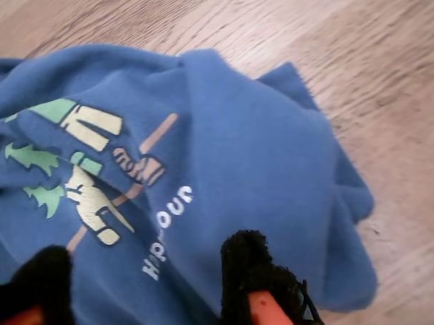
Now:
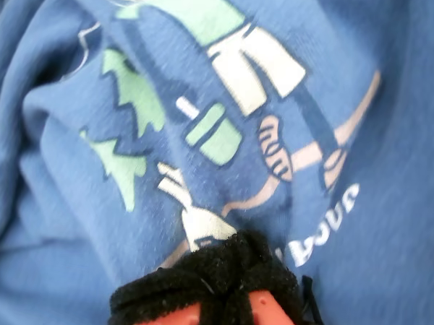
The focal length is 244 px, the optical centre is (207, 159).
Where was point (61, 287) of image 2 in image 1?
out of view
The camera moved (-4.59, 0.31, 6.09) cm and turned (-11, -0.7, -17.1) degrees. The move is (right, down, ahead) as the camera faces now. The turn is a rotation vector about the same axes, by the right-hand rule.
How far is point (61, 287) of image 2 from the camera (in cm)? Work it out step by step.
Same point in image 1: out of view, so can't triangulate
Depth ≈ 13.9 cm
